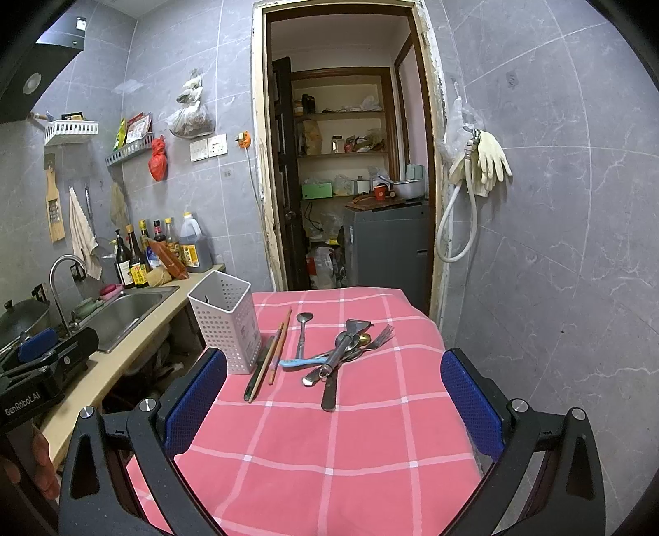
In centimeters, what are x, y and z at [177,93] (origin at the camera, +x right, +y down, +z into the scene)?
(-66.8, -80.2, 73.1)

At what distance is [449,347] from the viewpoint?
115.3cm

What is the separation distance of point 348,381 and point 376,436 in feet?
0.378

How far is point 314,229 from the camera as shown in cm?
229.9

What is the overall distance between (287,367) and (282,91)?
1769 millimetres

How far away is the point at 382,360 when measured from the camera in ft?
1.319

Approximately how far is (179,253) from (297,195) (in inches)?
42.30

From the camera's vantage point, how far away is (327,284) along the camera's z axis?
78.59 inches

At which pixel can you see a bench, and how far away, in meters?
(354, 461), 0.246 meters

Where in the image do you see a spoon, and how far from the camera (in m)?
[302, 333], 0.513 m

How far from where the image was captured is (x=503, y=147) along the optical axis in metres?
0.591

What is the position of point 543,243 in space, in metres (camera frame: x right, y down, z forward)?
(0.571, -0.088, 0.493)

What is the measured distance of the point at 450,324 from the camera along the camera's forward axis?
1.102 meters

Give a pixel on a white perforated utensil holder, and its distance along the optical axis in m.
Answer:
[226,325], 0.377 m

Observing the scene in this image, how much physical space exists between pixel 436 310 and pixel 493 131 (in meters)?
0.814

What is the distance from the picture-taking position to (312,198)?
2.030 m

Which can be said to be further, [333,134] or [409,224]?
[333,134]

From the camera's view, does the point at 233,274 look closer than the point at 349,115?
Yes

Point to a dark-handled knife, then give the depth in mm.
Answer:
(258, 377), 407 mm

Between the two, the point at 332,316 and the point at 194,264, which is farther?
the point at 194,264

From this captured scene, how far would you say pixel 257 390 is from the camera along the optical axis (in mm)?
382
